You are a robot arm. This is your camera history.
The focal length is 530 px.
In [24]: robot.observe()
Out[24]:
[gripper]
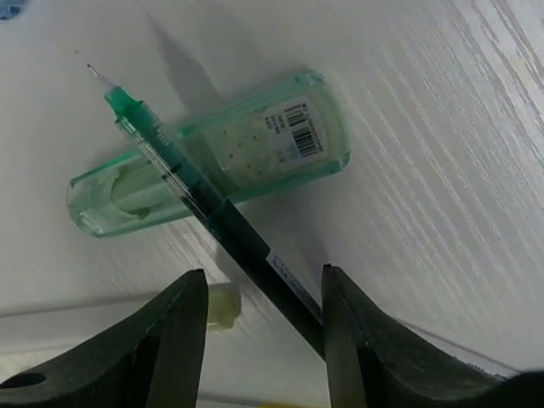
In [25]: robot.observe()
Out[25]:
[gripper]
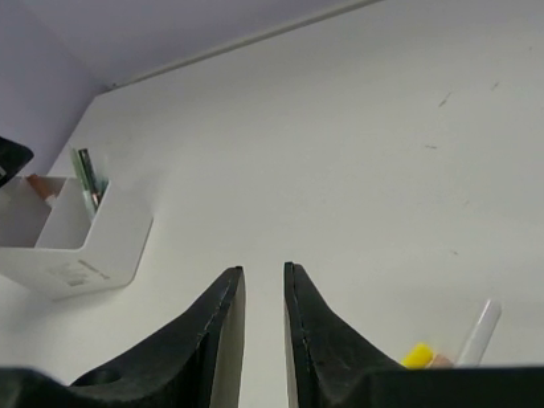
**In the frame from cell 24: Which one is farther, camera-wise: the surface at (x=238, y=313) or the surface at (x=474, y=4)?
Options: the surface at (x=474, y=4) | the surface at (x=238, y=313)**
the surface at (x=238, y=313)

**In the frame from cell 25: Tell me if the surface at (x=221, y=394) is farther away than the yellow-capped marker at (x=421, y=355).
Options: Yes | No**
No

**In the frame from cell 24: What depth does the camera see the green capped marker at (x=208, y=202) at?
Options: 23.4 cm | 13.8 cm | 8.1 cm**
13.8 cm

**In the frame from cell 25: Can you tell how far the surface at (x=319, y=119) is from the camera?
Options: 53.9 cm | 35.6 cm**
53.9 cm

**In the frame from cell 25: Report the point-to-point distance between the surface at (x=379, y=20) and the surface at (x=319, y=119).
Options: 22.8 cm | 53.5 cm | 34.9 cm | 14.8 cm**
14.8 cm

